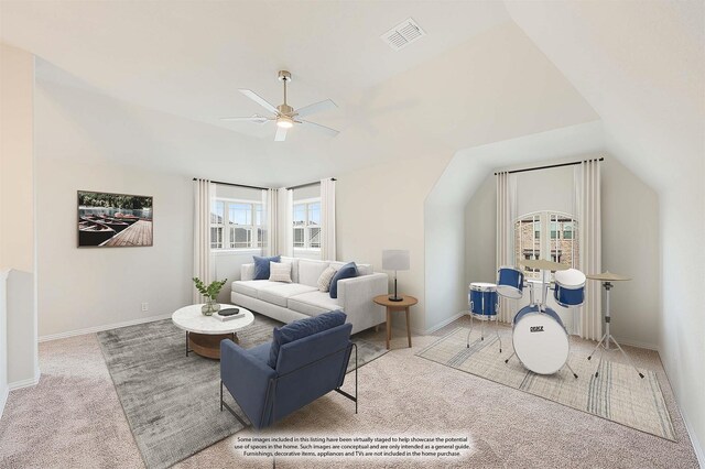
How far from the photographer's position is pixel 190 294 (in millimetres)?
5469

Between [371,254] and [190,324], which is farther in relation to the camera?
[371,254]

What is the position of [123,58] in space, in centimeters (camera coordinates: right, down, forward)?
(-226, -174, 280)

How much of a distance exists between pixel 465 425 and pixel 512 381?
100 centimetres

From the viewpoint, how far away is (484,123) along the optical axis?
3.35m

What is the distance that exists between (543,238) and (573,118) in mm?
2118

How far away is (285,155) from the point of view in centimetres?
550

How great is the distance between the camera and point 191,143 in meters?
4.77

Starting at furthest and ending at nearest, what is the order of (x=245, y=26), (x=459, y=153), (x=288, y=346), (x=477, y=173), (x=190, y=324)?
(x=477, y=173)
(x=459, y=153)
(x=190, y=324)
(x=245, y=26)
(x=288, y=346)

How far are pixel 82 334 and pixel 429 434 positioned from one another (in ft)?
16.8

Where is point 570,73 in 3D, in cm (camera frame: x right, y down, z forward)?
(178, -132, 232)

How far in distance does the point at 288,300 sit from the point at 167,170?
3.26m

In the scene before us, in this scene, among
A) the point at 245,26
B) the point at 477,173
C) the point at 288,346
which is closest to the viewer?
the point at 288,346

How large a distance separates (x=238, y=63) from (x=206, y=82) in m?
0.61

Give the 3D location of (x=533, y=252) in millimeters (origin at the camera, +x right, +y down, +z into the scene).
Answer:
(2938, 295, 4586)

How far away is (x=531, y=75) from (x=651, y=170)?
1.65 meters

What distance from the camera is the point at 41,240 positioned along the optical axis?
403 centimetres

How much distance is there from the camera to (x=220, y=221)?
615 cm

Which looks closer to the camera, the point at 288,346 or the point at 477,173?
the point at 288,346

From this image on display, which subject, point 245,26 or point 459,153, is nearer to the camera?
point 245,26

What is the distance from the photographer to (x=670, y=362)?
2.88m

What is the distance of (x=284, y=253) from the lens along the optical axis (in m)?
6.65

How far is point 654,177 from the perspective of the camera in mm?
3012
